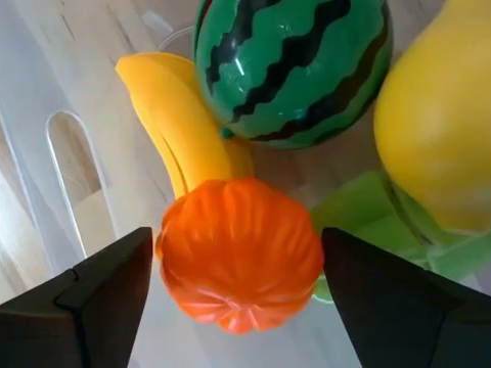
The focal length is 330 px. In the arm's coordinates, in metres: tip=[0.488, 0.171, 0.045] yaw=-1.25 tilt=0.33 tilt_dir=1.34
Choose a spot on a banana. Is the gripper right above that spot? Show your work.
Banana: pixel (204, 157)
Going straight down, the gripper lands at: (245, 244)
Error right in the picture ≈ -0.017 m
Error up in the picture ≈ 0.028 m
Picture right, in the arm's axes = (cos(yaw), sin(yaw)) = (cos(-1.25), sin(-1.25)) = (0.315, -0.949)
Picture up, in the arm's axes = (-sin(yaw), cos(yaw)) = (0.949, 0.315)
Move = error right × picture right + error up × picture up = -0.017 × (0.315, -0.949) + 0.028 × (0.949, 0.315) = (0.021, 0.025) m
Goal = tip + move = (0.488, 0.171) + (0.021, 0.025) = (0.509, 0.196) m
Length of the move = √(0.021² + 0.025²) = 0.033 m
Lined up (within 0.02 m)? 0.033 ≥ 0.02, so no
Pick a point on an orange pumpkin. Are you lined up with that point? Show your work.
Orange pumpkin: pixel (237, 249)
Going straight down, the gripper lands at: (245, 244)
Error right in the picture ≈ 0.001 m
Error up in the picture ≈ 0.004 m
Picture right, in the arm's axes = (cos(yaw), sin(yaw)) = (cos(-1.25), sin(-1.25)) = (0.315, -0.949)
Picture up, in the arm's axes = (-sin(yaw), cos(yaw)) = (0.949, 0.315)
Move = error right × picture right + error up × picture up = 0.001 × (0.315, -0.949) + 0.004 × (0.949, 0.315) = (0.004, 0.000) m
Goal = tip + move = (0.488, 0.171) + (0.004, 0.000) = (0.492, 0.171) m
Length of the move = √(0.004² + 0.000²) = 0.004 m
Lined up (within 0.02 m)? 0.004 < 0.02, so yes
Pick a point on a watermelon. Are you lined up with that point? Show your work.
Watermelon: pixel (292, 55)
Going straight down, the gripper lands at: (245, 244)
Error right in the picture ≈ 0.014 m
Error up in the picture ≈ 0.058 m
Picture right, in the arm's axes = (cos(yaw), sin(yaw)) = (cos(-1.25), sin(-1.25)) = (0.315, -0.949)
Picture up, in the arm's axes = (-sin(yaw), cos(yaw)) = (0.949, 0.315)
Move = error right × picture right + error up × picture up = 0.014 × (0.315, -0.949) + 0.058 × (0.949, 0.315) = (0.059, 0.005) m
Goal = tip + move = (0.488, 0.171) + (0.059, 0.005) = (0.547, 0.176) m
Length of the move = √(0.059² + 0.005²) = 0.059 m
Lined up (within 0.02 m)? 0.059 ≥ 0.02, so no
